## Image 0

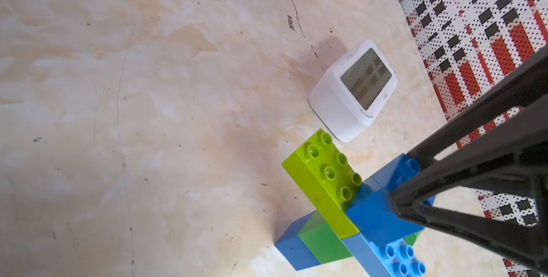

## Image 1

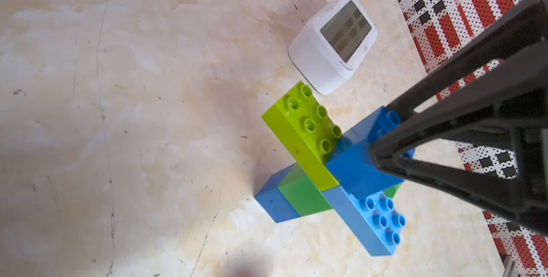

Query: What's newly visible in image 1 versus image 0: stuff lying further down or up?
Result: Down
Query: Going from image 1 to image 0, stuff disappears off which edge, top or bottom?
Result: Bottom
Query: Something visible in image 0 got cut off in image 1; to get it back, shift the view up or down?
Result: Up
